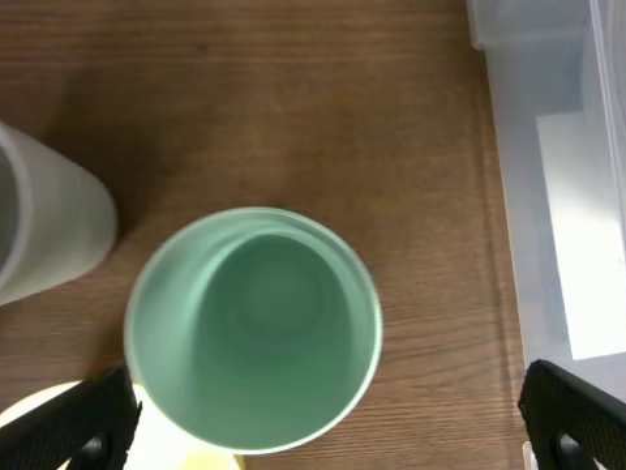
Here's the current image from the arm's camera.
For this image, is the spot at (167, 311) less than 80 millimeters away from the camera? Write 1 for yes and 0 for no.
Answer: 0
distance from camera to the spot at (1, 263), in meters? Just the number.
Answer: 0.217
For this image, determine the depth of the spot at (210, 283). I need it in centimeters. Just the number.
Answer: 19.6
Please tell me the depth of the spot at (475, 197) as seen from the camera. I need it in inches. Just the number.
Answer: 8.5
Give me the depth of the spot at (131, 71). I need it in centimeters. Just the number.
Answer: 22.4
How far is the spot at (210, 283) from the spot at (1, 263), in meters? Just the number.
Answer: 0.111
